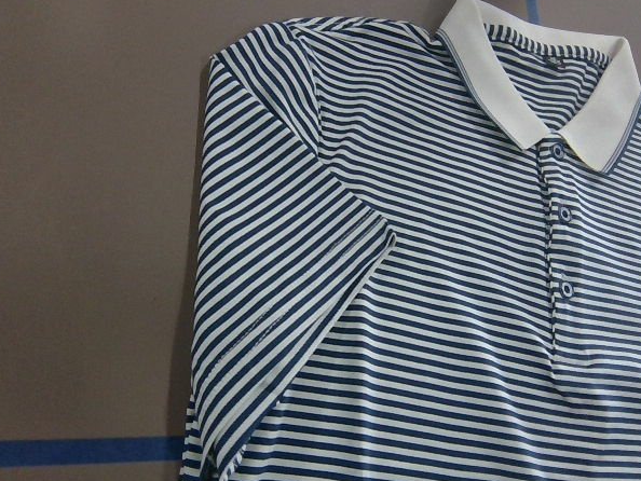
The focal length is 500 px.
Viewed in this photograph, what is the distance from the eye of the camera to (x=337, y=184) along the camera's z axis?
0.28m

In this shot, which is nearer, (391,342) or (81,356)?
(81,356)

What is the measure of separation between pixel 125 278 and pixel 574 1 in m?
0.43

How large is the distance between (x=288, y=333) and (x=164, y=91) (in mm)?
149

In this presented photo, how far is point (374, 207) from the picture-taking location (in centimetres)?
29.3

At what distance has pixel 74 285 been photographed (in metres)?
0.23

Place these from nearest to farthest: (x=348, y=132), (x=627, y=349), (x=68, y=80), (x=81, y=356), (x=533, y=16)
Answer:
(x=81, y=356) < (x=68, y=80) < (x=348, y=132) < (x=627, y=349) < (x=533, y=16)

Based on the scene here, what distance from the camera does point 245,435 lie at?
21.4 centimetres

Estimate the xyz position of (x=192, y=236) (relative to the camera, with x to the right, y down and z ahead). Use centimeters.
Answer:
(-6.5, -0.2, 25.7)

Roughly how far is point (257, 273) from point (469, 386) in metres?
0.13

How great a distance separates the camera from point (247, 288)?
24.3 centimetres

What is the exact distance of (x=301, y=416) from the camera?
9.55 inches

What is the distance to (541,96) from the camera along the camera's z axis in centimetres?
37.6

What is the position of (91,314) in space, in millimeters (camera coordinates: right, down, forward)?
(-104, 34, 230)

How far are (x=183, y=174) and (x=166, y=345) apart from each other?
89 millimetres

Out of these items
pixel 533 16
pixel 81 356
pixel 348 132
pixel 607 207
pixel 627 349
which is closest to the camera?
pixel 81 356

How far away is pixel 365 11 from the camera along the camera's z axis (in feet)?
1.14

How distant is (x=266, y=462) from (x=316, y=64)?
0.22 metres

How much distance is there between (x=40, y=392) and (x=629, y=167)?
16.24 inches

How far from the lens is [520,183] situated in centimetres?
33.7

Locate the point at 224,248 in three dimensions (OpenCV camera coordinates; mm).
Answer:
(-47, 4, 248)

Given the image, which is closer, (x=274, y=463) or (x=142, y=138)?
(x=274, y=463)

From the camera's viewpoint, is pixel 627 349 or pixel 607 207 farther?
pixel 607 207
